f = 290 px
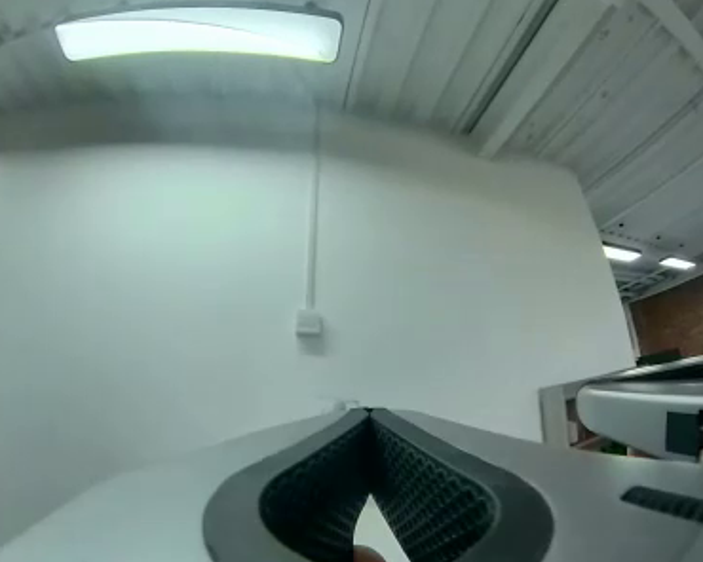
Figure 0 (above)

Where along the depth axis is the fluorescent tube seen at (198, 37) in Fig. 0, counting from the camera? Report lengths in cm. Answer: Approximately 79.1 cm
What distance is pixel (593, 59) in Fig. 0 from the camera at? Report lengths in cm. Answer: Approximately 101.5 cm
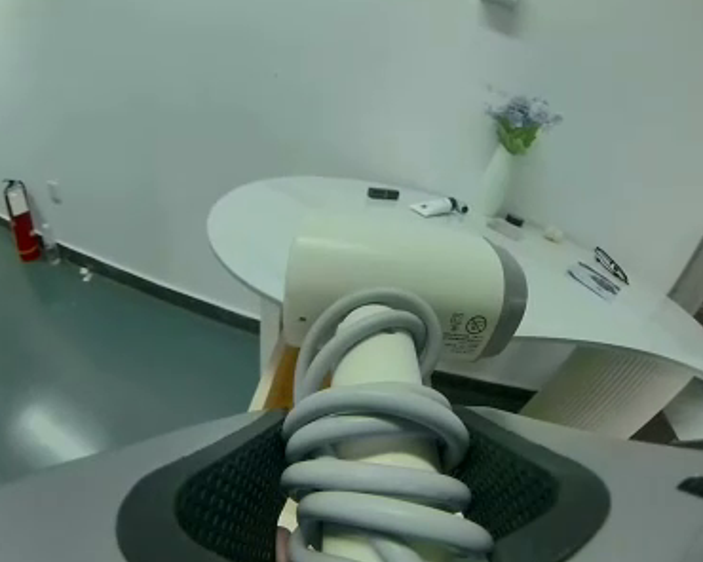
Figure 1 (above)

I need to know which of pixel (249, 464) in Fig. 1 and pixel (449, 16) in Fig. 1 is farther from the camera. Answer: Pixel (449, 16) in Fig. 1
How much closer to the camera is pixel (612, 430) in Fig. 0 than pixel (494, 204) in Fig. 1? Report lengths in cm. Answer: 58.4 cm
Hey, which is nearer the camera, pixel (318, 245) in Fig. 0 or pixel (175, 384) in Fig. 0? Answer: Pixel (175, 384) in Fig. 0
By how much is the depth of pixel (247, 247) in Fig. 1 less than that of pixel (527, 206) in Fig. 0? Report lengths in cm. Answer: 118.5 cm
